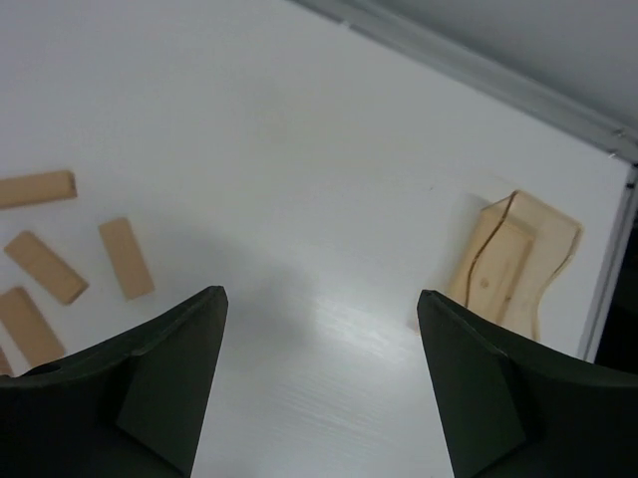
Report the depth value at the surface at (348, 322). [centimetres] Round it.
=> Approximately 40 centimetres.
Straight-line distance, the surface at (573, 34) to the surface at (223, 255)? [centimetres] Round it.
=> Approximately 41 centimetres.
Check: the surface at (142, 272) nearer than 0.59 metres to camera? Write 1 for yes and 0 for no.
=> 1
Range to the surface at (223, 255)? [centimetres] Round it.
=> Approximately 39 centimetres.
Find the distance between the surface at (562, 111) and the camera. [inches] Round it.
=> Approximately 18 inches.
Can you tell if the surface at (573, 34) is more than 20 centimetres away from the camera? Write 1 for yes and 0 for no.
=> 1
